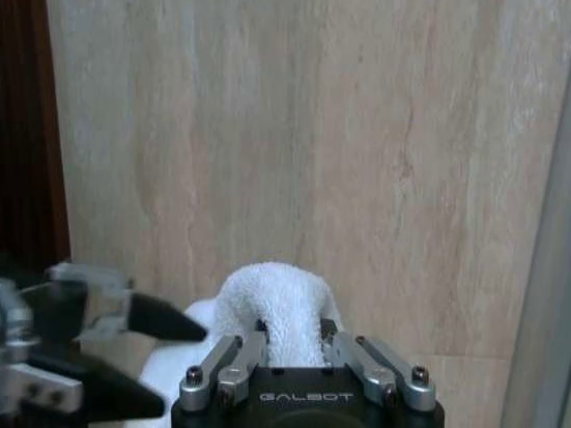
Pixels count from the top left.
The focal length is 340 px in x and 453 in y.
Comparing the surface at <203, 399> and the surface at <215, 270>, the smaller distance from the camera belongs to the surface at <203, 399>.
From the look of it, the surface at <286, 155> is 35.3 centimeters from the camera.
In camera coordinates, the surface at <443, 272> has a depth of 36.9 centimeters.
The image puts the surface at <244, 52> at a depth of 33.5 centimeters.
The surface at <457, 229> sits 36.0 centimeters from the camera.
